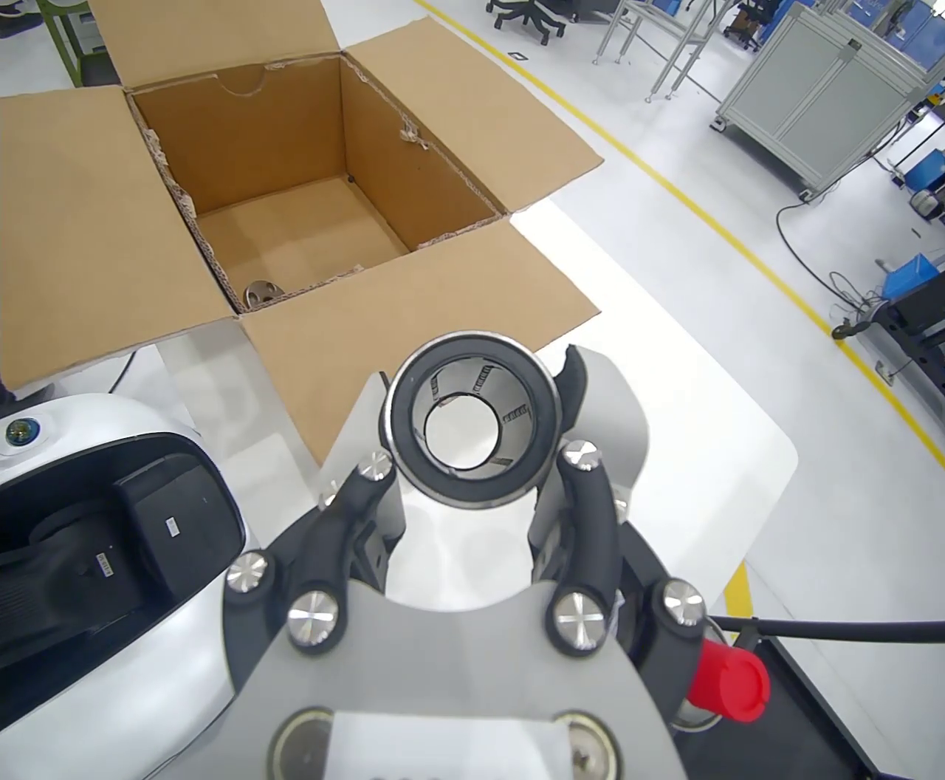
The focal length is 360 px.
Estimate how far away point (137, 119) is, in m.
0.293
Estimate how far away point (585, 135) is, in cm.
201.7
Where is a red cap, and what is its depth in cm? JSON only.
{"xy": [728, 680], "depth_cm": 15.7}
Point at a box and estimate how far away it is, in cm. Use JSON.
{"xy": [294, 134], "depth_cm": 43.6}
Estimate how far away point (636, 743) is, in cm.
4.8
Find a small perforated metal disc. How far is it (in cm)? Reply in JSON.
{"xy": [259, 290], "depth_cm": 37.9}
